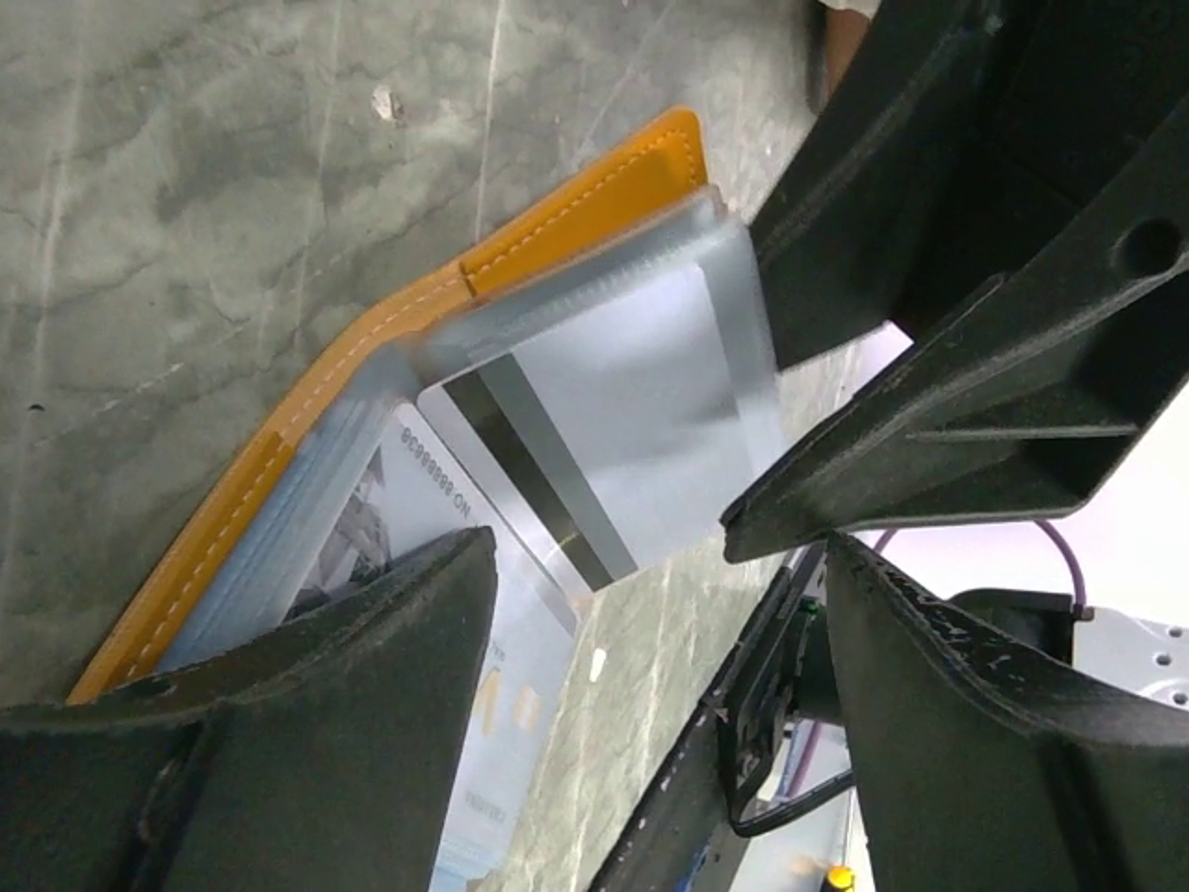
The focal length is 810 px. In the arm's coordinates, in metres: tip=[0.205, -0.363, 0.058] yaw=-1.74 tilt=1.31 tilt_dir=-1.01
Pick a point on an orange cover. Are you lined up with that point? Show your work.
Orange cover: pixel (649, 171)
Where the gripper would land if lowered vertically: (524, 528)
Gap right in the picture ≈ 0.023 m
Gap up in the picture ≈ 0.070 m
Picture right, in the arm's axes = (cos(yaw), sin(yaw)) = (cos(-1.74), sin(-1.74)) = (-0.168, -0.986)
Picture up, in the arm's axes = (-sin(yaw), cos(yaw)) = (0.986, -0.168)
Move = gap right * picture right + gap up * picture up = 0.023 * (-0.168, -0.986) + 0.070 * (0.986, -0.168) = (0.065, -0.034) m
New position = tip + move = (0.205, -0.363) + (0.065, -0.034) = (0.270, -0.397) m
Distance to move = sqrt(0.065^2 + (-0.034)^2) = 0.073 m
Lined up (within 0.02 m)? 0.073 >= 0.02, so no
